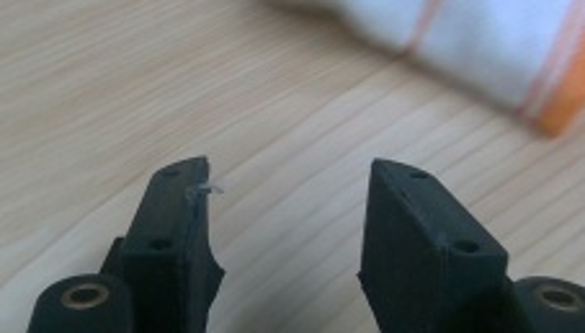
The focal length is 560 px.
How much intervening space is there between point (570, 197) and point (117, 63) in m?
0.130

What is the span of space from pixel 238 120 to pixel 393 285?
8.0cm

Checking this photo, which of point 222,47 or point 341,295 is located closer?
point 341,295

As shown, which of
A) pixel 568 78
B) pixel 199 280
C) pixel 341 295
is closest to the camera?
pixel 199 280

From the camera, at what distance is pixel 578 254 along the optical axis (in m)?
0.140

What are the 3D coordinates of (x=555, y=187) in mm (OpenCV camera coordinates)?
(67, 5, 150)

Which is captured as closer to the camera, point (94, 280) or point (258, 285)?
point (94, 280)

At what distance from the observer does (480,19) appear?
154mm

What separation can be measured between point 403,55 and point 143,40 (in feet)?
0.260

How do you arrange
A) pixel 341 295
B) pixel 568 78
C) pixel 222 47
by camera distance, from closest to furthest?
pixel 341 295, pixel 568 78, pixel 222 47

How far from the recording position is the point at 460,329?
0.253 ft

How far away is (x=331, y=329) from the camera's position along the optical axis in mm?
126

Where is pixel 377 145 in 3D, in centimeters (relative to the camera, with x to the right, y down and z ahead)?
(2.2, -0.5, 15.4)

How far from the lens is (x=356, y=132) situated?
15.6cm

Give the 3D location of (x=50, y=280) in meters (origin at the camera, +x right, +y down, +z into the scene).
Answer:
(-0.058, 0.027, 0.128)

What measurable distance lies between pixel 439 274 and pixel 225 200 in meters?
0.077

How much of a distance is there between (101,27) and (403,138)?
9.9cm

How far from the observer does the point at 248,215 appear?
14.1 centimetres

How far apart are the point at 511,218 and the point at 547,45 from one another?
4.6 centimetres

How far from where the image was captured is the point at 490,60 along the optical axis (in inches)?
6.18

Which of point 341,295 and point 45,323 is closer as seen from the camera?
point 45,323

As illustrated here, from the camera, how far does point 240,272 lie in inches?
5.21

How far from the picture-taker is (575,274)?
137mm
